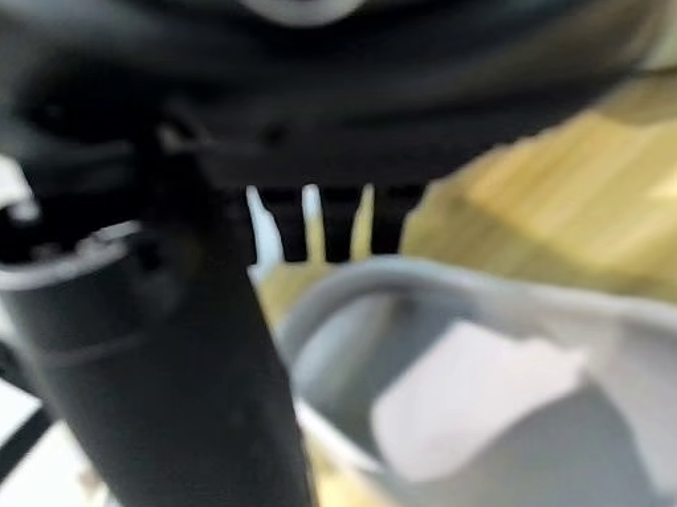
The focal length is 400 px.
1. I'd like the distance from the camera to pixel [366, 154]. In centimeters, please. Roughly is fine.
6 cm.
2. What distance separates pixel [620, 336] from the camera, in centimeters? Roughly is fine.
11 cm.
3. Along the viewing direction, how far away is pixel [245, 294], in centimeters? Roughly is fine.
7 cm.
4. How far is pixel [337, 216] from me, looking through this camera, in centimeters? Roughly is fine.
13 cm.
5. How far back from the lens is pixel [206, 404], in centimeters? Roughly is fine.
6 cm.
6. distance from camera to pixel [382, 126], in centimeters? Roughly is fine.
5 cm.
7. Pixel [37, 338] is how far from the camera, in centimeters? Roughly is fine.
5 cm.
